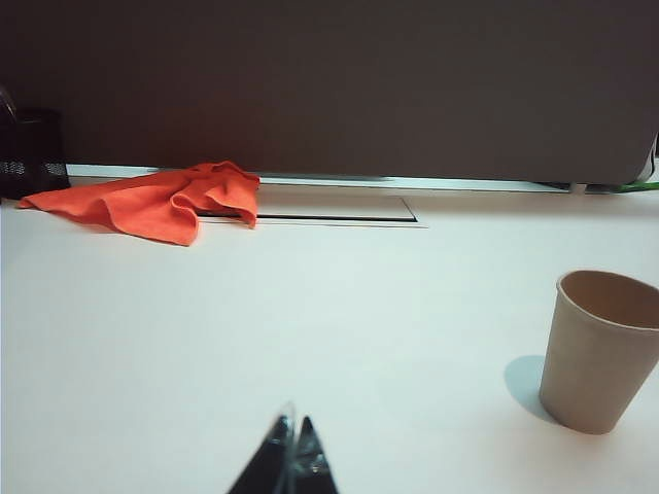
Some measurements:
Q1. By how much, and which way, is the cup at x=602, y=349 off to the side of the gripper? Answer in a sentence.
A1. The TCP must translate sideways to align with the cup at x=602, y=349, by 16.8 centimeters to the right.

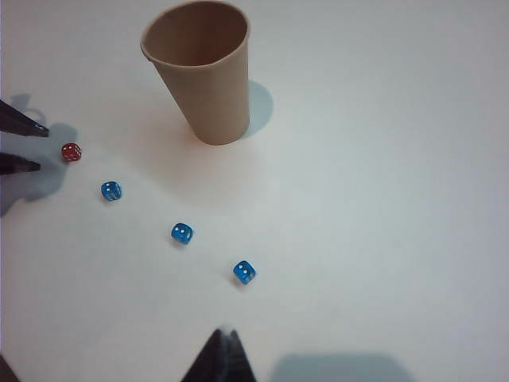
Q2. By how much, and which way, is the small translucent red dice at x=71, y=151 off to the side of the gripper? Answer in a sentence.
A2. The TCP must translate sideways to align with the small translucent red dice at x=71, y=151, by 15.8 centimeters to the left.

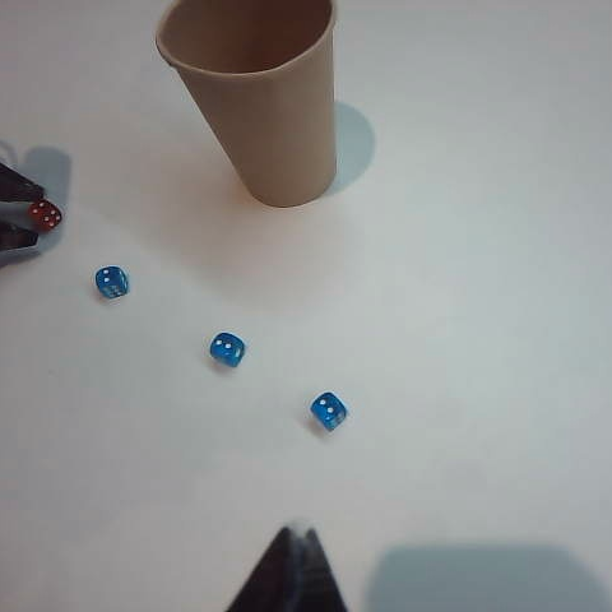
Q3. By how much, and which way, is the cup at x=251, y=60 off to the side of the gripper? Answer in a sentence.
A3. The TCP must translate sideways to align with the cup at x=251, y=60, by 4.6 centimeters to the left.

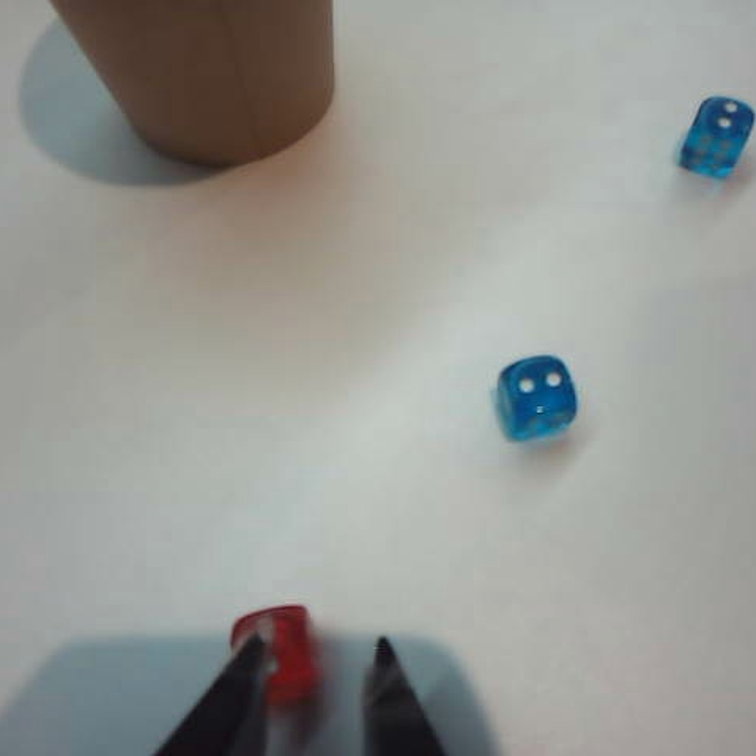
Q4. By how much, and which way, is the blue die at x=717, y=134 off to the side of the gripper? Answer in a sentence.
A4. The TCP must translate sideways to align with the blue die at x=717, y=134, by 7.7 centimeters to the right.

